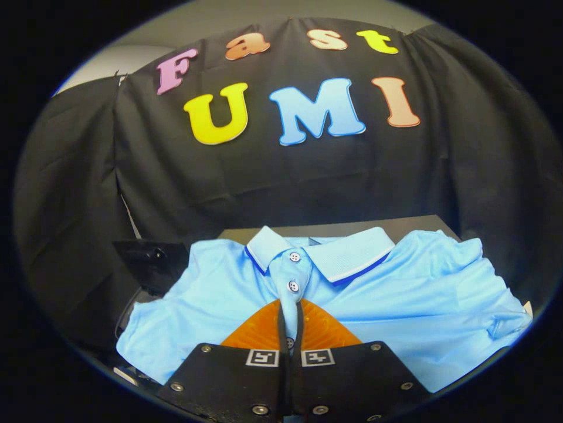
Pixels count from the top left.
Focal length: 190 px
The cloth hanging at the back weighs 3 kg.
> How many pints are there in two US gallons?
There are 16 pints in two US gallons.
> What's the camera depth reading for the point at (246, 176)? A rough figure will do.
831mm
> What distance separates the point at (431, 189) from the camera? A rough figure will do.
673mm
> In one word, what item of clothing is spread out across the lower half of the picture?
Shirt
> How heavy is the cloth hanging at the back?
3 kg
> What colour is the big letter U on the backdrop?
Yellow
> Find the depth of the polo shirt seen at (413, 294). A rough figure will do.
115mm
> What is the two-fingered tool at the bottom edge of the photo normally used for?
It is used for gripping and picking up objects.
> From the camera's viewpoint, is the point at (211, 171) closer in than the point at (339, 119)?
no
